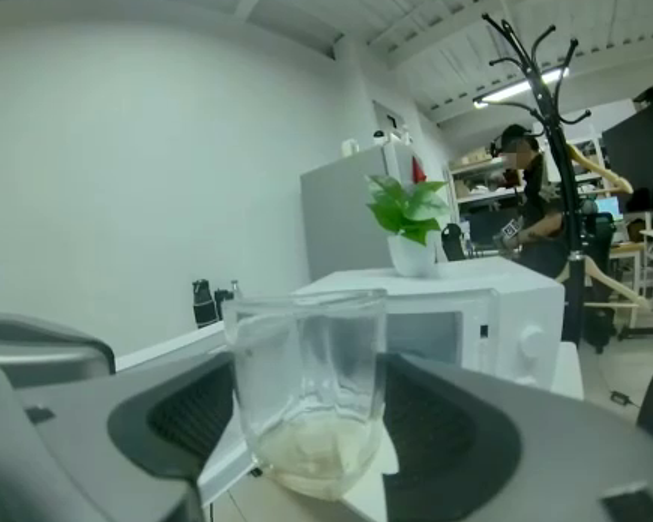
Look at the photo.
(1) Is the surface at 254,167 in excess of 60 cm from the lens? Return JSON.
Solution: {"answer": true}
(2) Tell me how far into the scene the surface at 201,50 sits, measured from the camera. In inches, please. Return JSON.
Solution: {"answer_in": 32.9}
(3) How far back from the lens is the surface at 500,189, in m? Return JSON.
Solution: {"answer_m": 2.575}
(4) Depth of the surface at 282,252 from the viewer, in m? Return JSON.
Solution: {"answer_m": 1.167}
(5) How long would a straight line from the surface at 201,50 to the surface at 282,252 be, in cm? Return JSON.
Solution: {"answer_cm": 124.6}
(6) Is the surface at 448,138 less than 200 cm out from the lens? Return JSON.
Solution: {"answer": false}
